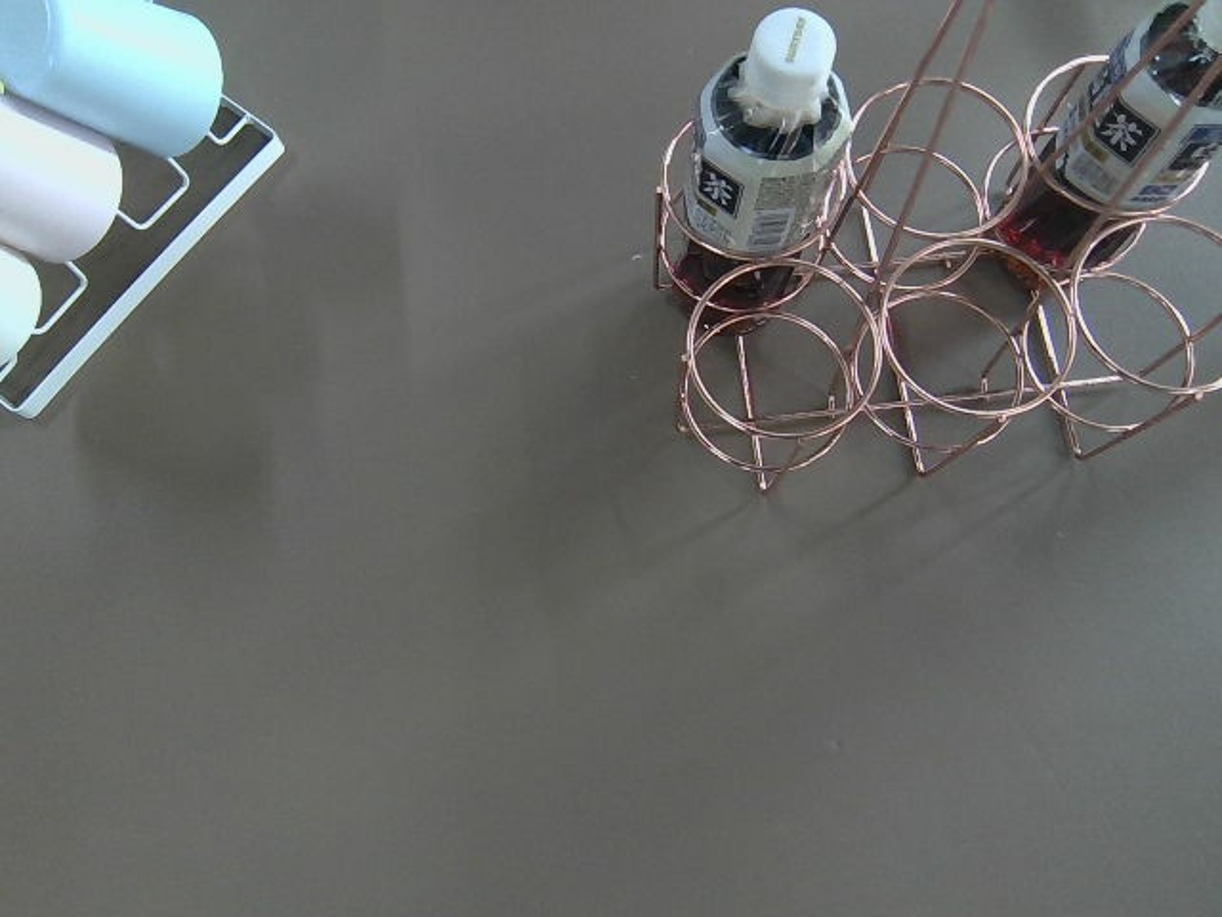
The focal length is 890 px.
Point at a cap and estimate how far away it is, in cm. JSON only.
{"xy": [787, 71], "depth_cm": 31.8}
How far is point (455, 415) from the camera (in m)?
0.514
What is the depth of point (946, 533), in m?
0.486
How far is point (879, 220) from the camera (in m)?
0.539
